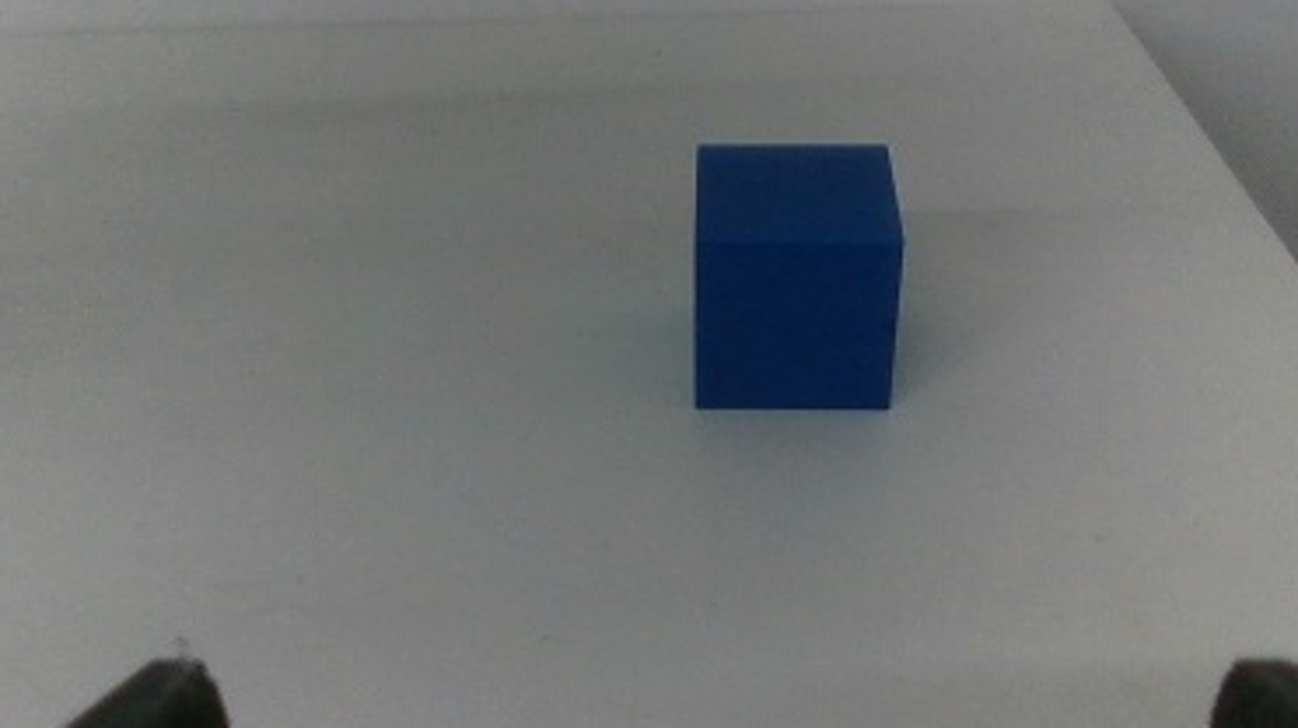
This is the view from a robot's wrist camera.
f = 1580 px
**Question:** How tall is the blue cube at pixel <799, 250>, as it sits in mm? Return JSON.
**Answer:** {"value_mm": 50}

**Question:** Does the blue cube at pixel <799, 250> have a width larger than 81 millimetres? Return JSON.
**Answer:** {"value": false}

